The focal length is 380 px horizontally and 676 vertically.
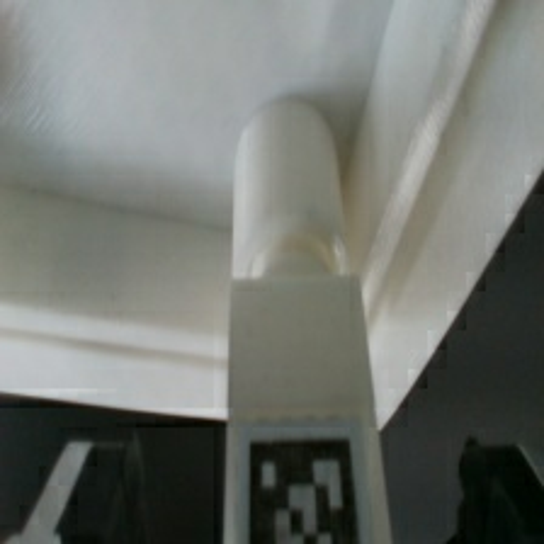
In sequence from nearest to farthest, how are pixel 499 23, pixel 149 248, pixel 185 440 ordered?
1. pixel 499 23
2. pixel 149 248
3. pixel 185 440

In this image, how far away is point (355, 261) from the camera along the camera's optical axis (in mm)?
116

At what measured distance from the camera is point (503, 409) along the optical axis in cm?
20.9

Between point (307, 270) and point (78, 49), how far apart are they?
0.229ft

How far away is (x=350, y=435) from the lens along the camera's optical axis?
0.255 ft

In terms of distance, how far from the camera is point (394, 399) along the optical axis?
0.138 meters

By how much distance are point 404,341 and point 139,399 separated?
0.088m

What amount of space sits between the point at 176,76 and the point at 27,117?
4.4cm

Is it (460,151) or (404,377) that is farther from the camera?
(404,377)

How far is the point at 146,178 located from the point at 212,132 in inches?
0.94

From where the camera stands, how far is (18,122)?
111 millimetres

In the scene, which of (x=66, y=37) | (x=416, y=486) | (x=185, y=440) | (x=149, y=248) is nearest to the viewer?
(x=66, y=37)

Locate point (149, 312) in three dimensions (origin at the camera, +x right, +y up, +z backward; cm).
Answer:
(-3.8, -0.8, -11.5)

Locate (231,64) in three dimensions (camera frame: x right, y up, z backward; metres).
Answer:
(-0.012, 0.032, -0.107)

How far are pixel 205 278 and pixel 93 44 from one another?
0.049m

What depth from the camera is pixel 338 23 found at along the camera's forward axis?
104 millimetres

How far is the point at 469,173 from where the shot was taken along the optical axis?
3.61 inches

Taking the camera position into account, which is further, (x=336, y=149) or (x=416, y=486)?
(x=416, y=486)

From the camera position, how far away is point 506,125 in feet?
0.280

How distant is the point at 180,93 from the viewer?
0.110 meters

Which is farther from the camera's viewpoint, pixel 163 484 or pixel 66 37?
pixel 163 484

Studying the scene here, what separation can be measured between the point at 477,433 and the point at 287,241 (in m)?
0.177

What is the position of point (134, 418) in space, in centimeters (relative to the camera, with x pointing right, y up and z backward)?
(-7.2, -4.4, -19.7)
